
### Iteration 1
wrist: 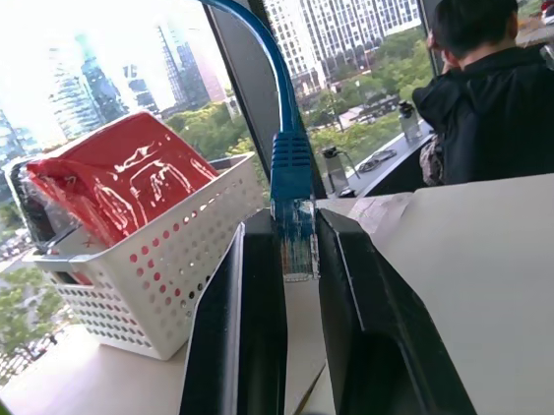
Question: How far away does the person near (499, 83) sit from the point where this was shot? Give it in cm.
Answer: About 87.8 centimetres


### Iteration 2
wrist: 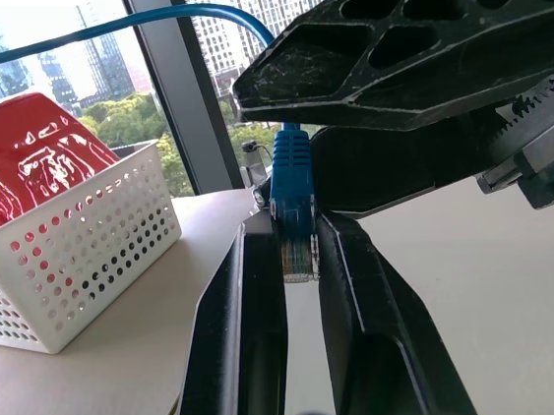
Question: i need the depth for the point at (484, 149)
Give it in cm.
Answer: About 11.3 centimetres

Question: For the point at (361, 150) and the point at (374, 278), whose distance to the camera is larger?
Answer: The point at (361, 150)

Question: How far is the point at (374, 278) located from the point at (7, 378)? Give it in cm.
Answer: About 40.7 centimetres

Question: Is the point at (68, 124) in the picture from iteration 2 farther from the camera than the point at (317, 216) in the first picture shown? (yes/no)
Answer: Yes

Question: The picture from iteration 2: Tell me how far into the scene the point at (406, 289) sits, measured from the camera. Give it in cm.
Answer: About 6.7 centimetres


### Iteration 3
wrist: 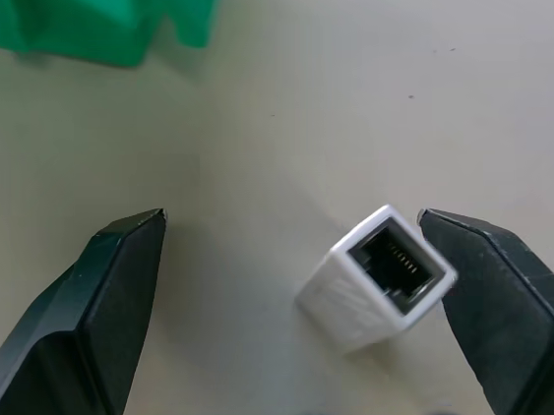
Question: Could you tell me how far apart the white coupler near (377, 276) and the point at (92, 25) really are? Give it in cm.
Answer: About 10.6 centimetres

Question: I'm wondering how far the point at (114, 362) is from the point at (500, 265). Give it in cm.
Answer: About 7.2 centimetres

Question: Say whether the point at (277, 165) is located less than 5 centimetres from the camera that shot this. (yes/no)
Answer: No


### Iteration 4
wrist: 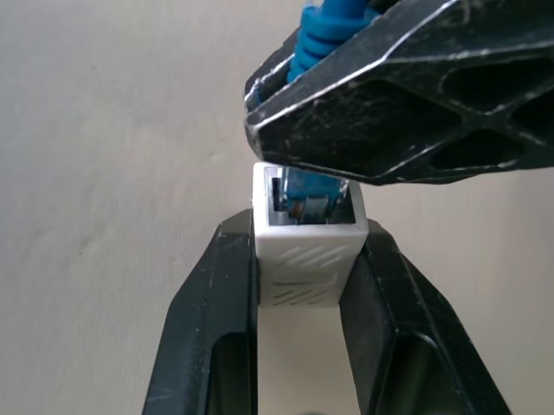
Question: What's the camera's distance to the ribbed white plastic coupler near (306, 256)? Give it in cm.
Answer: About 7.5 centimetres

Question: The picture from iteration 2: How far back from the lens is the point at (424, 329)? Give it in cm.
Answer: About 6.2 centimetres

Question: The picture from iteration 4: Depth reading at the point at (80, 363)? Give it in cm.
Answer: About 9.1 centimetres

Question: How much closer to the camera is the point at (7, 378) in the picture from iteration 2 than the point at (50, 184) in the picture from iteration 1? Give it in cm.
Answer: 7.3 centimetres

